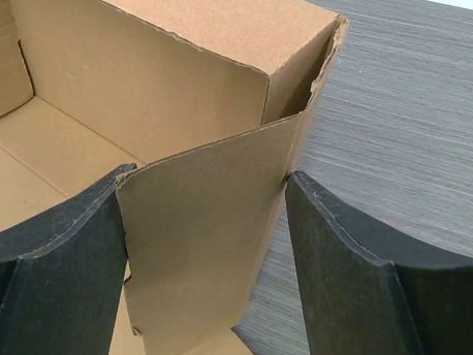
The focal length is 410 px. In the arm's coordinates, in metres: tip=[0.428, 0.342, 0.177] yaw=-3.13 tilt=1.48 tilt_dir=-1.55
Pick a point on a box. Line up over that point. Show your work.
Box: at (97, 50)
Spot straight below the gripper: (234, 283)
Offset right in the picture ≈ -0.084 m
Offset up in the picture ≈ 0.130 m
Picture right, in the arm's axes = (cos(yaw), sin(yaw)) = (cos(-3.13), sin(-3.13)) = (-1.000, -0.012)
Picture up, in the arm's axes = (-sin(yaw), cos(yaw)) = (0.012, -1.000)
Move = offset right × picture right + offset up × picture up = -0.084 × (-1.000, -0.012) + 0.130 × (0.012, -1.000) = (0.086, -0.129) m
Target = tip + move = (0.428, 0.342) + (0.086, -0.129) = (0.514, 0.213) m
Length of the move = √(0.086² + (-0.129)²) = 0.155 m
Lined up to begin with (within 0.02 m)? 0.155 ≥ 0.02, so no
